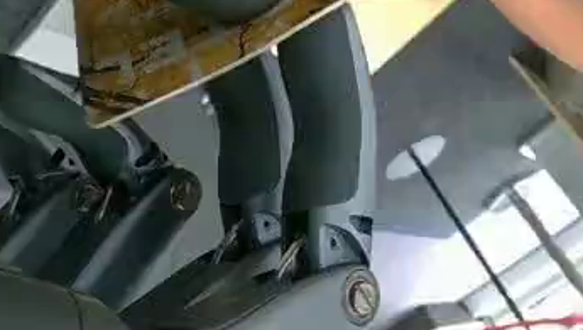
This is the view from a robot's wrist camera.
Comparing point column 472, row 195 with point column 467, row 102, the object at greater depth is point column 472, row 195.
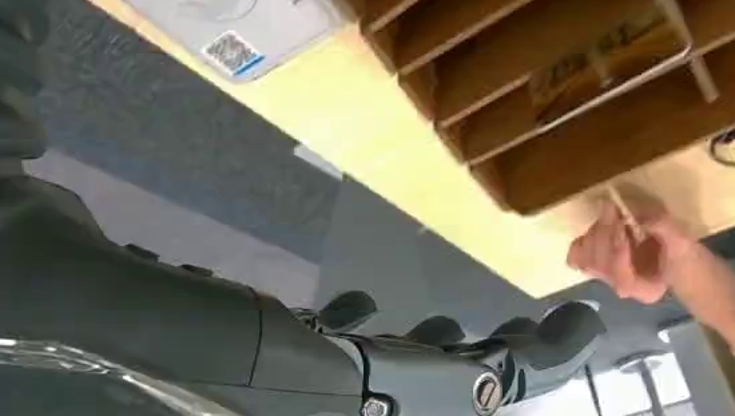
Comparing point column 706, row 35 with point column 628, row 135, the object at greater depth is point column 628, row 135.
